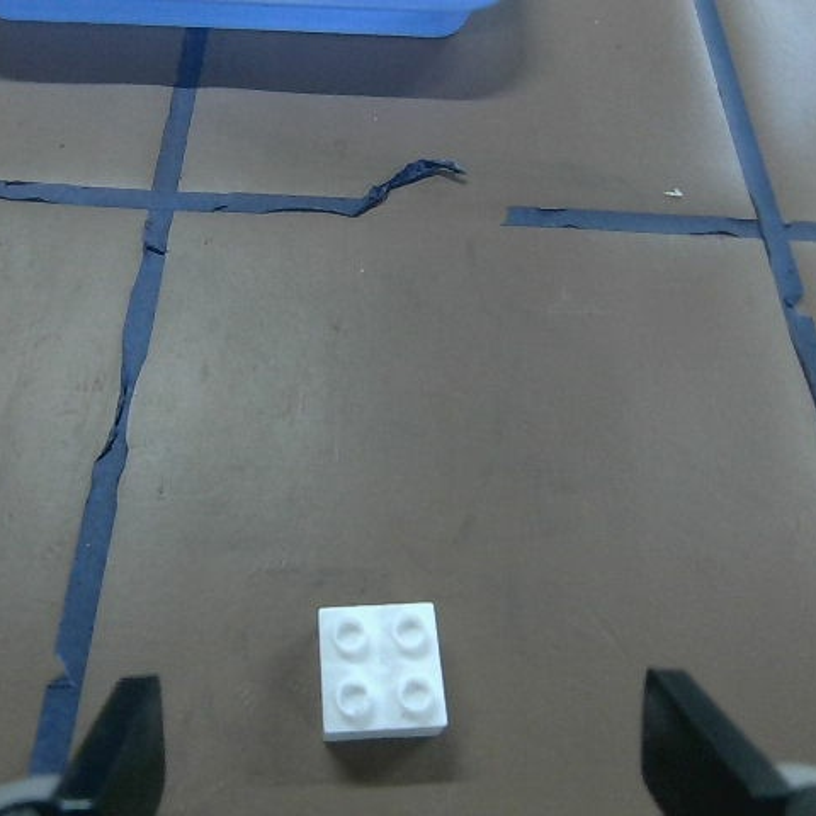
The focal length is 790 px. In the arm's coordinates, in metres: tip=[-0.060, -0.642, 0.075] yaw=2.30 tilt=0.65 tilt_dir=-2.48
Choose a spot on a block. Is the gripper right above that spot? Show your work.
Block: pixel (376, 650)
Going straight down, the gripper lands at: (381, 731)
Offset right in the image ≈ 0.000 m
Offset up in the image ≈ 0.021 m
Image right, in the arm's axes = (cos(yaw), sin(yaw)) = (cos(2.30), sin(2.30)) = (-0.666, 0.746)
Image up, in the arm's axes = (-sin(yaw), cos(yaw)) = (-0.746, -0.666)
Move = offset right · image right + offset up · image up = 0.000 · (-0.666, 0.746) + 0.021 · (-0.746, -0.666) = (-0.016, -0.014) m
Goal = tip + move = (-0.060, -0.642) + (-0.016, -0.014) = (-0.076, -0.656) m
Length of the move = √((-0.016)² + (-0.014)²) = 0.021 m
Lined up (within 0.02 m)? 0.021 ≥ 0.02, so no
